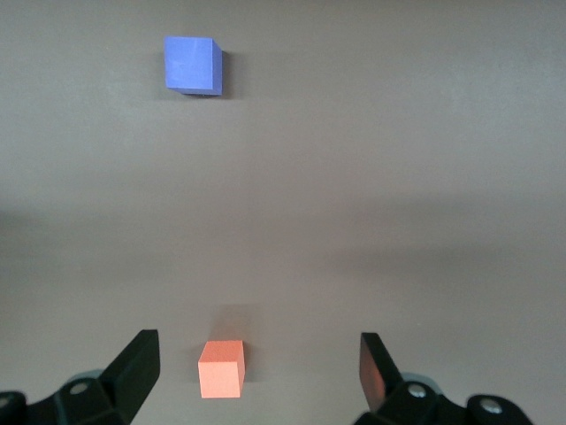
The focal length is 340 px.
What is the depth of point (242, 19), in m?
0.46
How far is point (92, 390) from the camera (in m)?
0.11
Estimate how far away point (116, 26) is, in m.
0.46
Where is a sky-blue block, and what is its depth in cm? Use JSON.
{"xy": [193, 57], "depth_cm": 41.5}
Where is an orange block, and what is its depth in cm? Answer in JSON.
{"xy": [221, 362], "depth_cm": 51.6}
